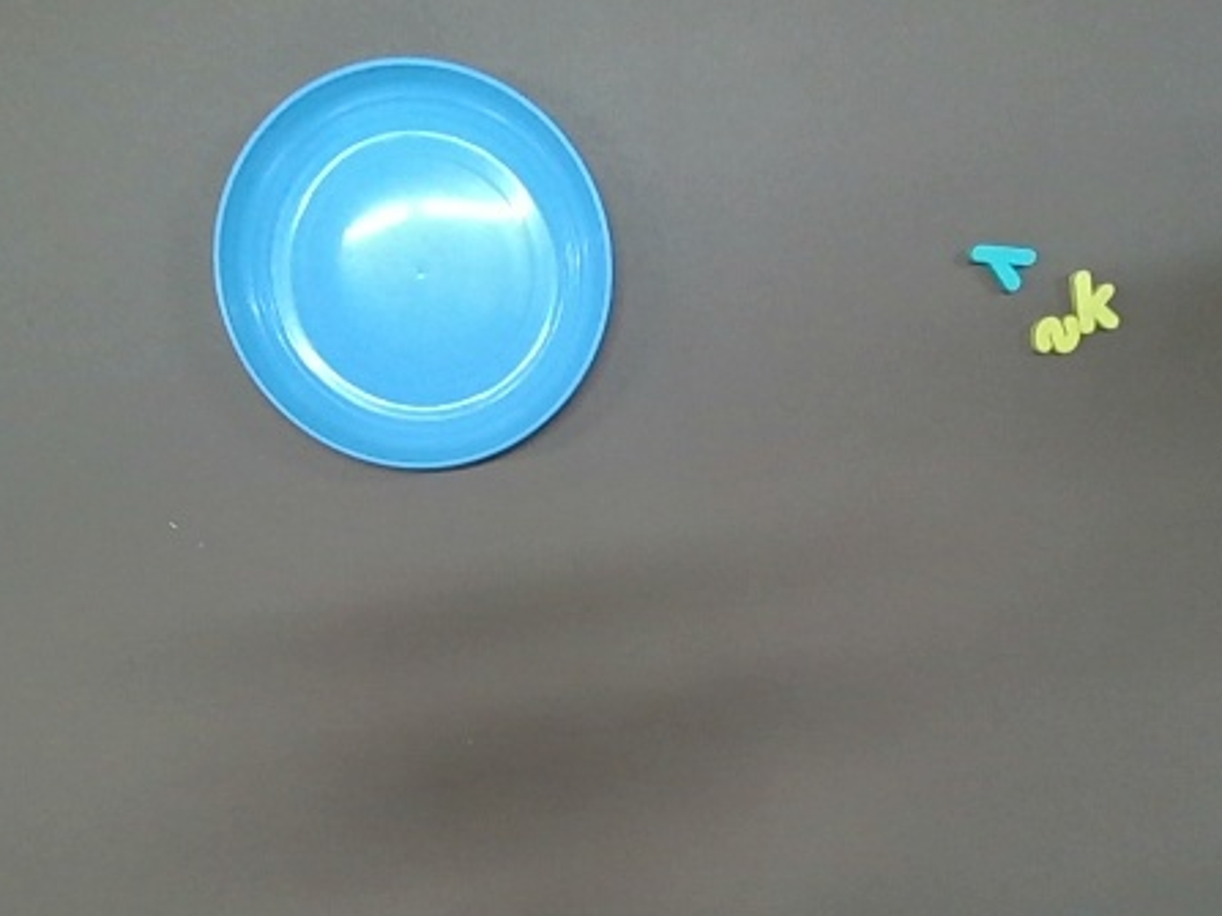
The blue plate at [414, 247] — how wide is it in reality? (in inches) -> about 7.7 in
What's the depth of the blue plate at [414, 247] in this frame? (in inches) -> about 21.3 in
